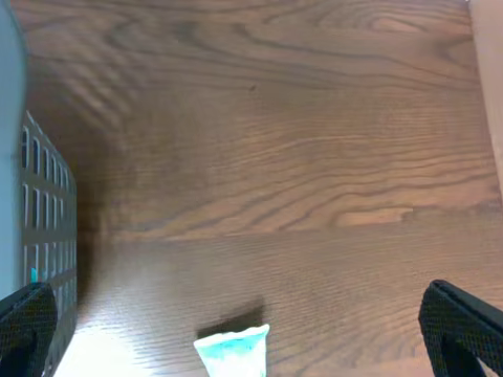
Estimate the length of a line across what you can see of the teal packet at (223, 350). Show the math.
Actual size ≈ 7.7 cm
Endpoints: (197, 350), (265, 350)
Size in the image = 265 − 197 = 68 px
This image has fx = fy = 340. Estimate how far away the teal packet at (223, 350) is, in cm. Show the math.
Distance from the camera = focal length × actual size ÷ size in the image = 340 × 7.7 ÷ 68 = 38.5 cm
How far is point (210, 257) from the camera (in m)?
0.416
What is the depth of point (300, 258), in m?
0.436
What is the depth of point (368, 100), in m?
0.486
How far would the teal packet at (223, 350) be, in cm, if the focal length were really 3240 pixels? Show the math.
Distance from the camera = focal length × actual size ÷ size in the image = 3240 × 7.7 ÷ 68 = 366.9 cm
